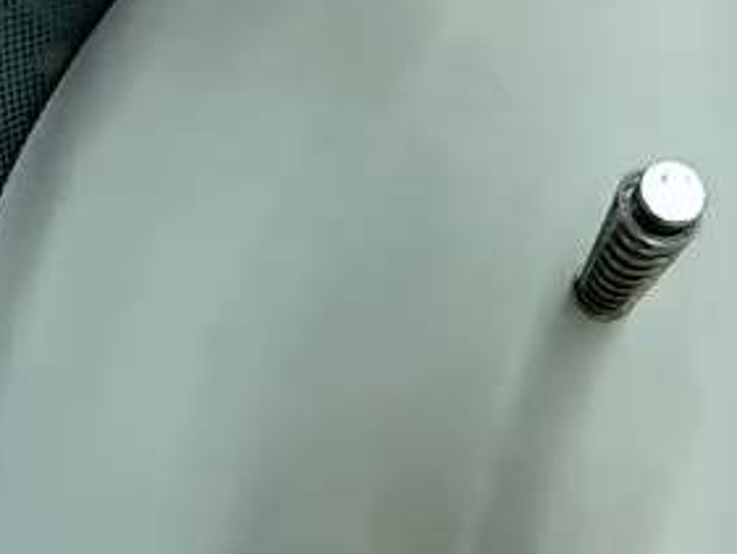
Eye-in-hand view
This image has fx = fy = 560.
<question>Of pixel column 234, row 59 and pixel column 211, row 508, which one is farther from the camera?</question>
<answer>pixel column 234, row 59</answer>
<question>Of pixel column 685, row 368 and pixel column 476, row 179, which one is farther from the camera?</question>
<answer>pixel column 476, row 179</answer>
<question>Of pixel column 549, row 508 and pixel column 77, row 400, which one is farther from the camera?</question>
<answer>pixel column 77, row 400</answer>
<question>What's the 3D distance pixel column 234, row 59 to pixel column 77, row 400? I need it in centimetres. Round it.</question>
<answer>12</answer>
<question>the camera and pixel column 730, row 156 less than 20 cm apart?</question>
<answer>Yes.</answer>
